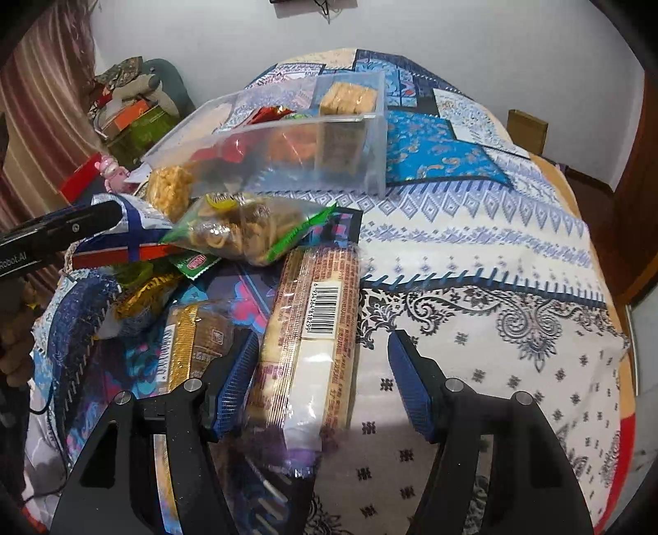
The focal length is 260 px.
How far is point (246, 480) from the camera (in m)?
0.085
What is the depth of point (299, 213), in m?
0.153
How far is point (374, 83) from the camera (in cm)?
23.5
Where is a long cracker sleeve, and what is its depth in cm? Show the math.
Location: (312, 329)
Endpoints: (264, 342), (353, 351)
Size in pixels = sqrt((353 - 264)^2 + (351 - 342)^2) = 89 px
Actual size: about 4.2 cm
Depth = focal length * actual size / size in pixels = 260 * 4.2 / 89 = 12.3 cm
